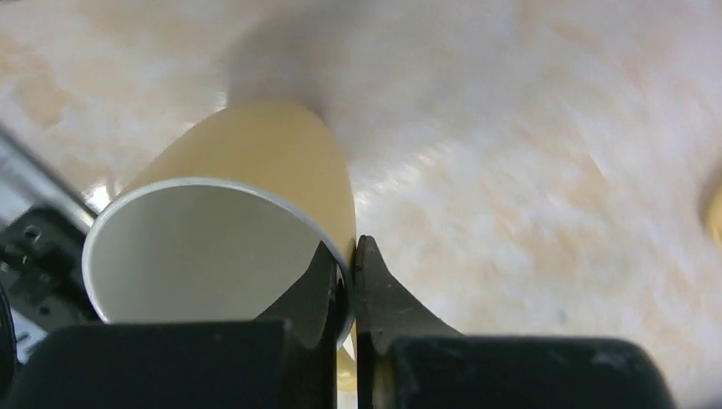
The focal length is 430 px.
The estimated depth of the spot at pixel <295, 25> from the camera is 19.8 centimetres.
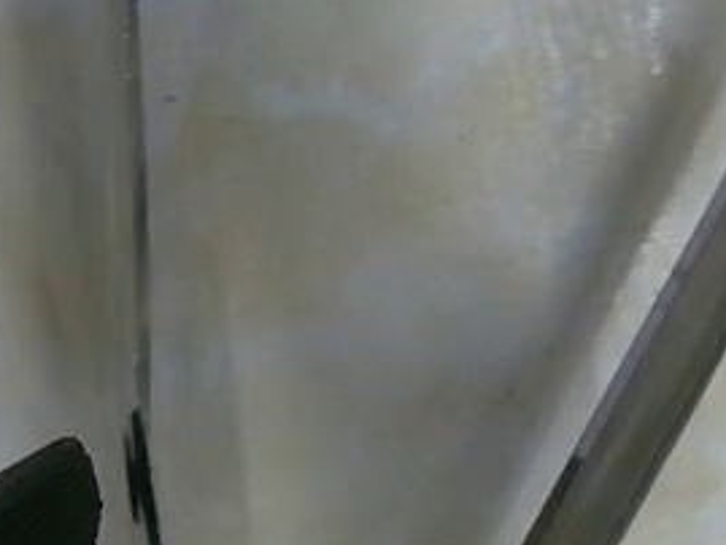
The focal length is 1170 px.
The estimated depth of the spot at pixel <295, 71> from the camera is 15.8 centimetres.
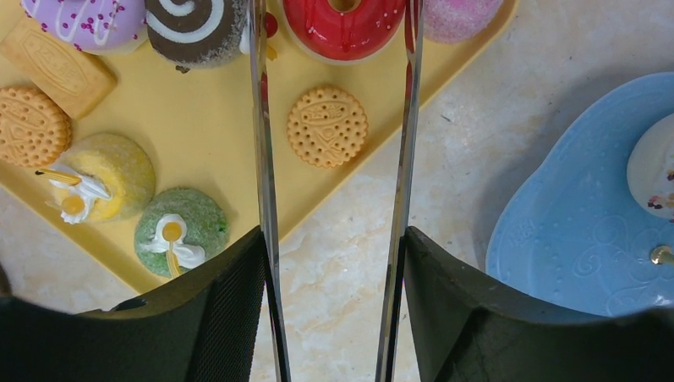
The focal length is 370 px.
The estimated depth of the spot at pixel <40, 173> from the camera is 18.4 centimetres.
